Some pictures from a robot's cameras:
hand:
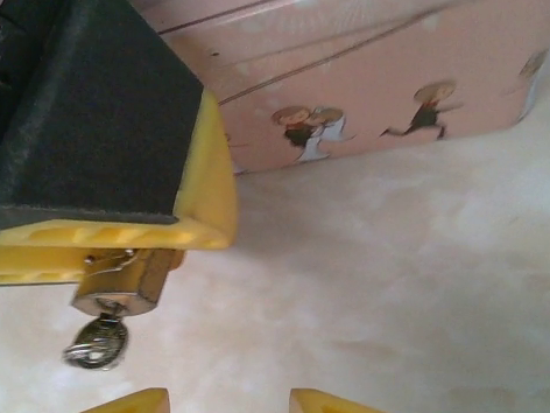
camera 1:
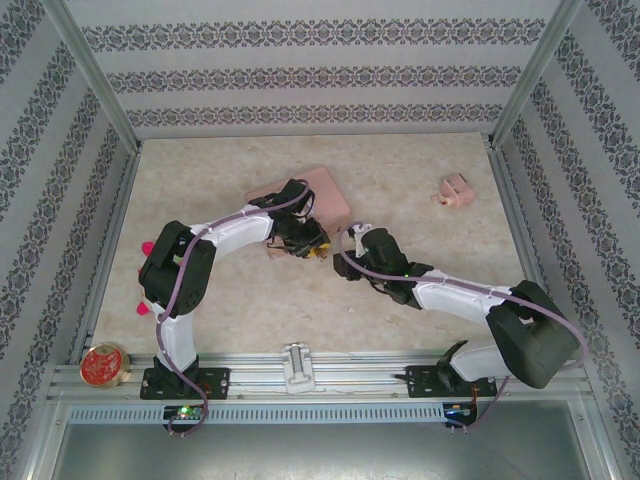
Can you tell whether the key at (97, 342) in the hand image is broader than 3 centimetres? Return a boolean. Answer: False
